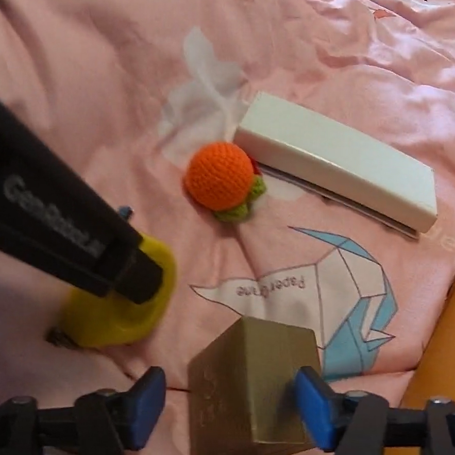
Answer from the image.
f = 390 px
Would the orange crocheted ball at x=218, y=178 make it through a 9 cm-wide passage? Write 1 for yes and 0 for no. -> 1
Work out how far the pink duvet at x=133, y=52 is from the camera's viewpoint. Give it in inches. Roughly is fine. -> 8 in
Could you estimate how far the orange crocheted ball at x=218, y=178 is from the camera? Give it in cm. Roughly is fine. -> 22 cm
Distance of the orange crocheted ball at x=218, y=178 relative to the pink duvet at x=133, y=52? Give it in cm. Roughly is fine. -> 10 cm
